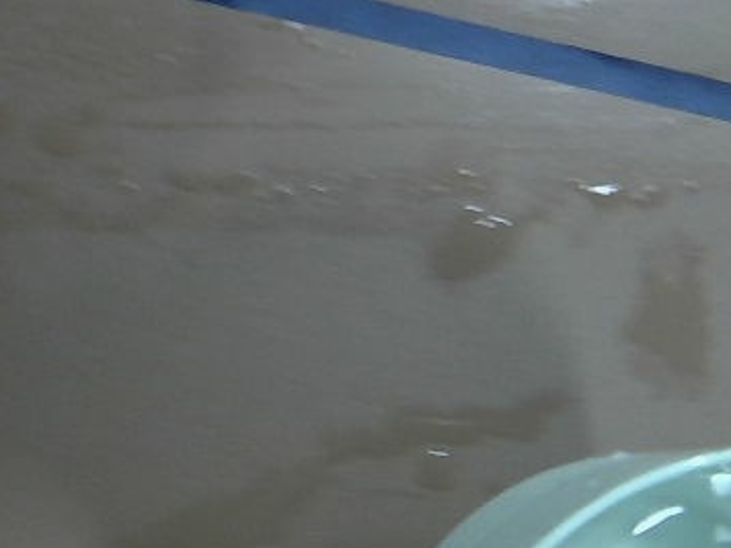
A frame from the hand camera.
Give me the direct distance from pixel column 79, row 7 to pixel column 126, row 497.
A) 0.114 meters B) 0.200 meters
A) 0.114 meters
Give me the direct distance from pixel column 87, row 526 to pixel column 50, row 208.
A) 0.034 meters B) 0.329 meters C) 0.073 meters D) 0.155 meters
C) 0.073 meters
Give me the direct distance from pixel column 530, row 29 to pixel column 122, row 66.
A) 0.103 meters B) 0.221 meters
A) 0.103 meters
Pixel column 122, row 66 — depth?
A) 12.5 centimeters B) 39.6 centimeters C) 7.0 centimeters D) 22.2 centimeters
D) 22.2 centimeters
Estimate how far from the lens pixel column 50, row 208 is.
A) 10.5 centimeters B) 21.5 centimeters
B) 21.5 centimeters
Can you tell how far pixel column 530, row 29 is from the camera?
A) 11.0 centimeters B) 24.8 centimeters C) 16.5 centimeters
B) 24.8 centimeters
